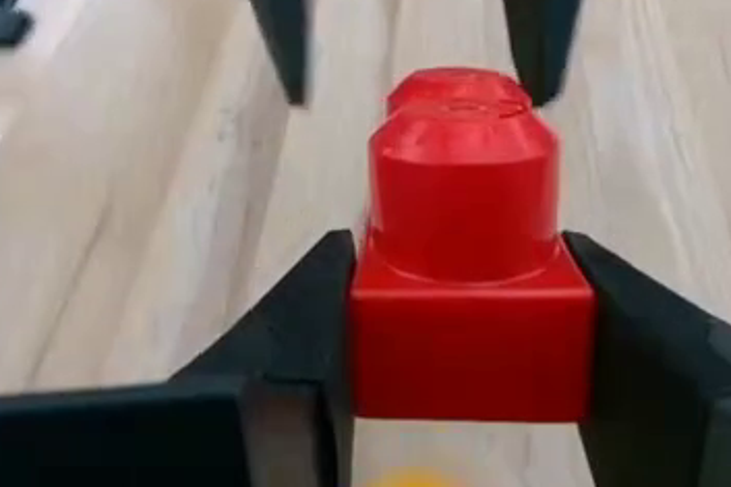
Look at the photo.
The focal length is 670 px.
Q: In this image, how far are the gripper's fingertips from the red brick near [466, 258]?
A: 1.1in away.
